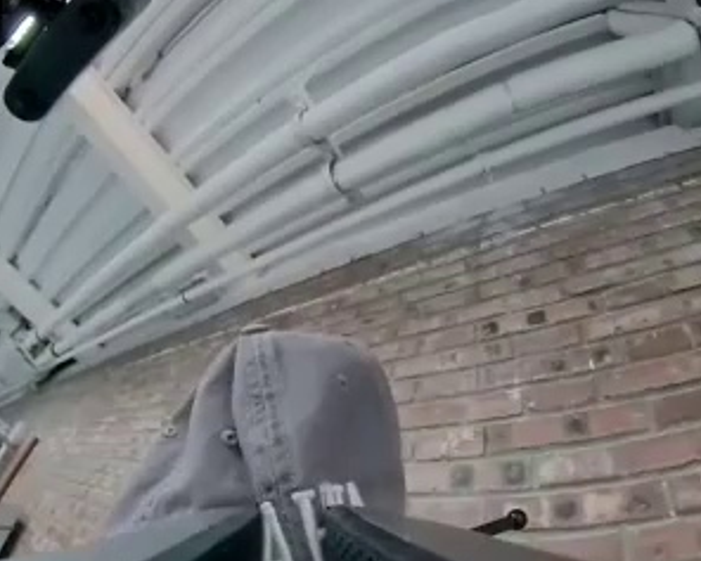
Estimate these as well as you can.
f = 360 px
Say the depth of the surface at (339, 240).
Answer:
1.21 m
The surface at (465, 136) is how far from the camera?
Answer:
0.88 m
am i right that the surface at (342, 95) is further from camera than the surface at (114, 164)
(Y/N)
Answer:
N
How much farther from the camera is the surface at (10, 344) than the surface at (95, 254)?
Answer:
0.32 m
Please give distance of the surface at (465, 136) from the surface at (114, 164).
Answer:
1.35 m
